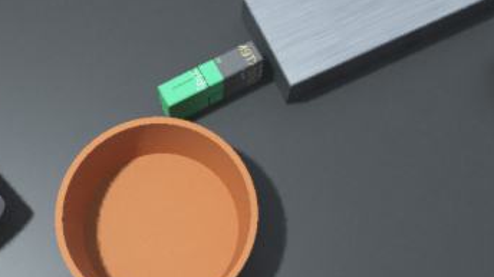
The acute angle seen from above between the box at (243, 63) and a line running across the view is 29 deg.
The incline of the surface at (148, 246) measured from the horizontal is 0 deg.
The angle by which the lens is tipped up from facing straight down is 17 deg.
